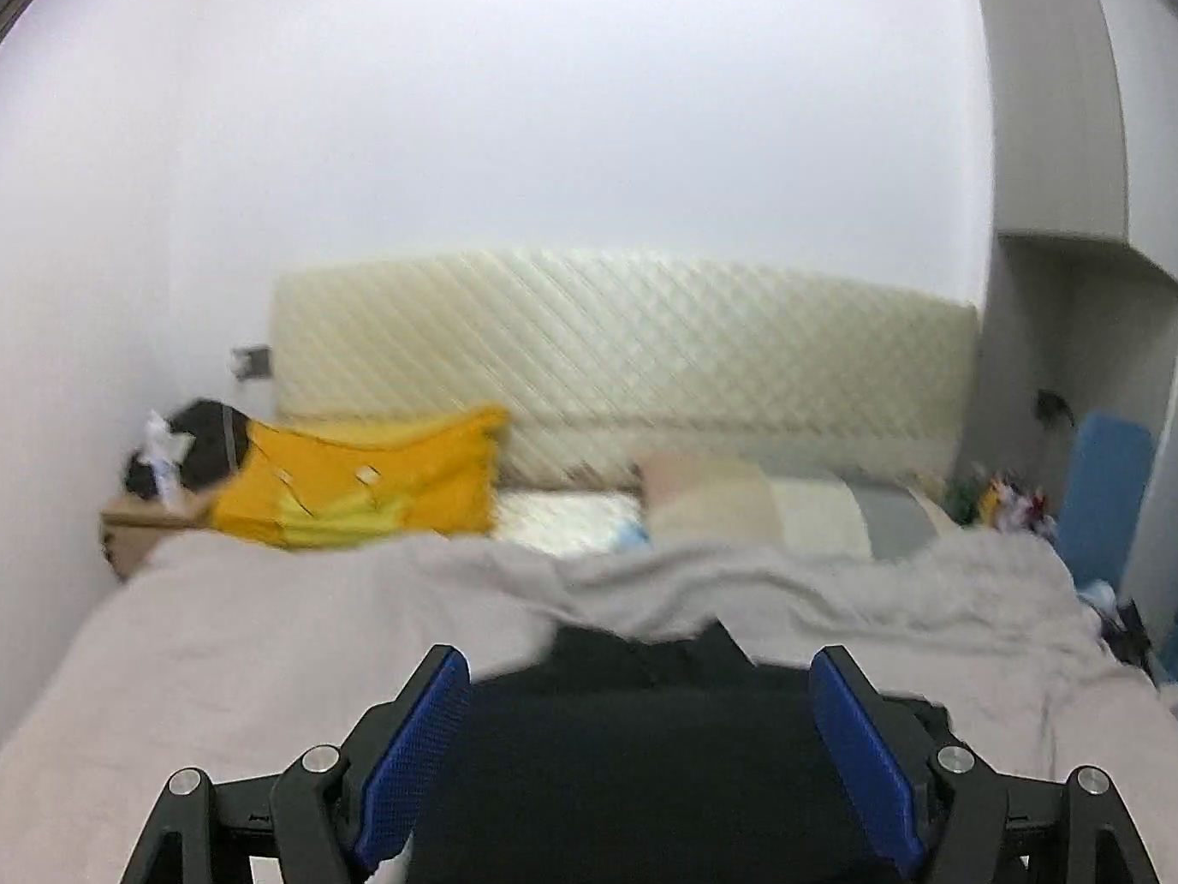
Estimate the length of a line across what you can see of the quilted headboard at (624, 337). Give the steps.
Real size ≈ 51.4 cm
Edges: (624, 253), (624, 484)
Apparent size = 484 - 253 = 231 px
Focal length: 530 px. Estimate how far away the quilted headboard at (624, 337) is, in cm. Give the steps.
Distance = focal length * real size / apparent size = 530 * 51.4 / 231 = 117.9 cm
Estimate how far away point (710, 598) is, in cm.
72.9
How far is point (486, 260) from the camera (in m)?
1.02
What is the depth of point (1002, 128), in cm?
86.3
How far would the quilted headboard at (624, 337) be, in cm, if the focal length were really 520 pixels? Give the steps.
Distance = focal length * real size / apparent size = 520 * 51.4 / 231 = 115.7 cm
